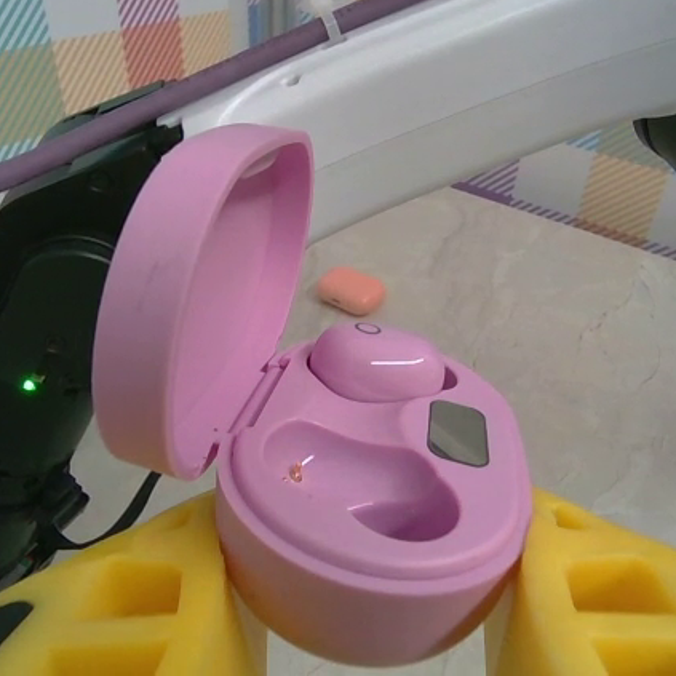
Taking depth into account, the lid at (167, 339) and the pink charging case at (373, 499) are 3.4 centimeters apart.
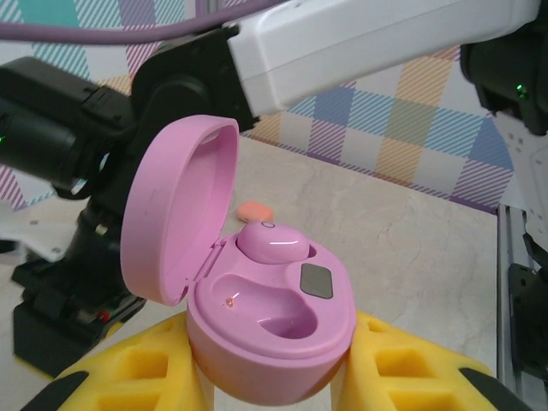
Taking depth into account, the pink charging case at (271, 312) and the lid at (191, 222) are 3.3 centimeters apart.
